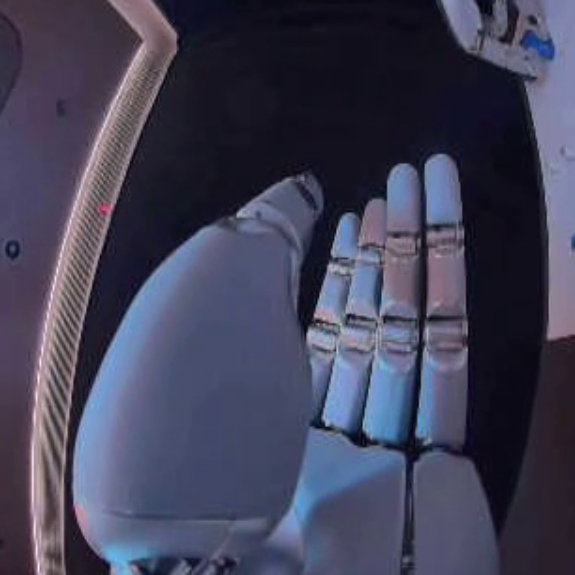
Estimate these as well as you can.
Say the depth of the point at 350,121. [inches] The depth is 26.8 inches.
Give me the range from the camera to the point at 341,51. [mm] Roughly 746 millimeters.
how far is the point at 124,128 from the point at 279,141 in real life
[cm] My estimate is 89.9 centimeters.
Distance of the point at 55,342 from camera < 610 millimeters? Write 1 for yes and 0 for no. 0
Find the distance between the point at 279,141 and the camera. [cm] It's roughly 75.5 centimeters from the lens.
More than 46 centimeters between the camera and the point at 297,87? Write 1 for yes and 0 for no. 1
